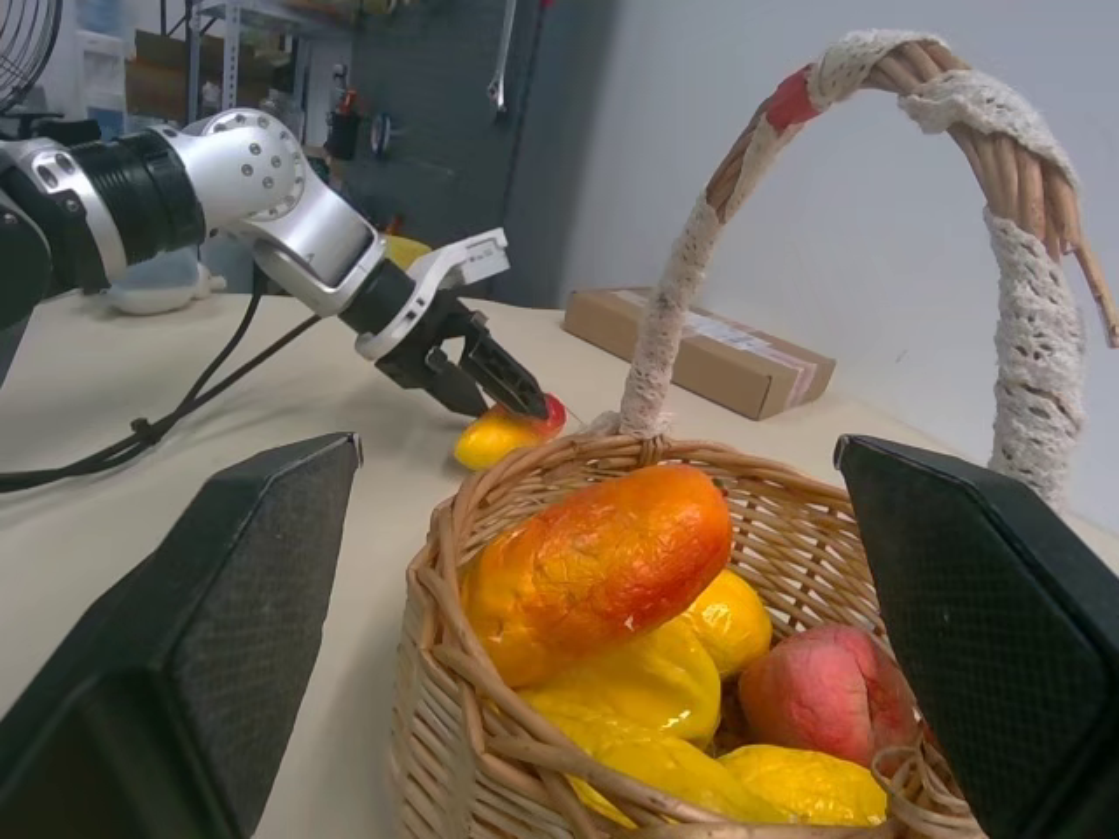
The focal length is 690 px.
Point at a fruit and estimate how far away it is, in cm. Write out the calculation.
Location: (612, 560)
Endpoints: (562, 500), (638, 634)
Size in pixels = √((638 - 562)² + (634 - 500)²) = 154 px
True size ≈ 5.0 cm
Distance from the camera = focal length · true size / size in pixels = 690 · 5.0 / 154 = 22.4 cm
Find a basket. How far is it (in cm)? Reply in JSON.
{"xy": [479, 764], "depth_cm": 14.9}
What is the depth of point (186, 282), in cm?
59.2
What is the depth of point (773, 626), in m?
0.312
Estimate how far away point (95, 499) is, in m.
0.342
